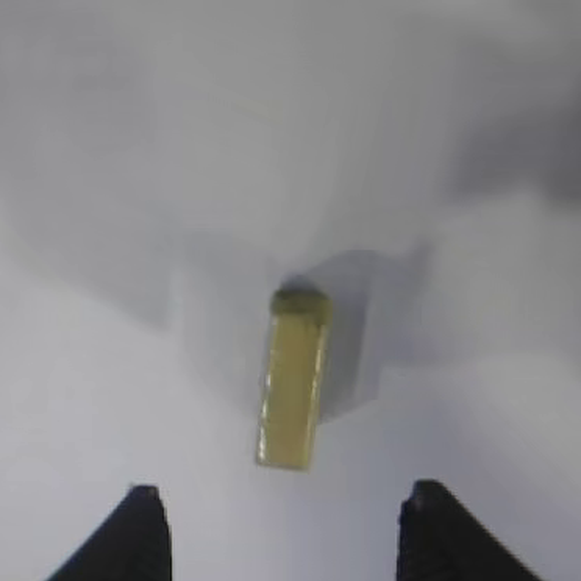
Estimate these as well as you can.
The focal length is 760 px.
Operator: How far would the fingers have to move in a straight line to touch the yellow eraser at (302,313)?
Robot: About 4 cm
